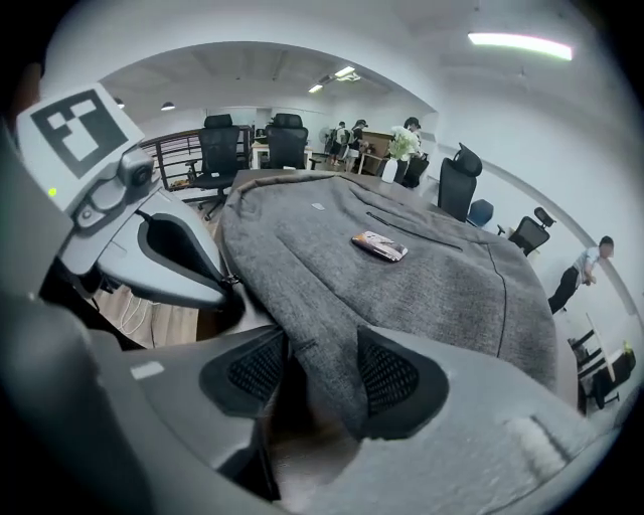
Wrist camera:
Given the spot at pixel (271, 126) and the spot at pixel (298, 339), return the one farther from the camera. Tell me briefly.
The spot at pixel (271, 126).
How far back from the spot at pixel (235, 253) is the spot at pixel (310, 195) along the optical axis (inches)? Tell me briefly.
Roughly 6 inches.
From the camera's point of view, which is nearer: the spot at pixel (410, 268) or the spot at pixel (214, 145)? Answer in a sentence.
The spot at pixel (410, 268) is nearer.
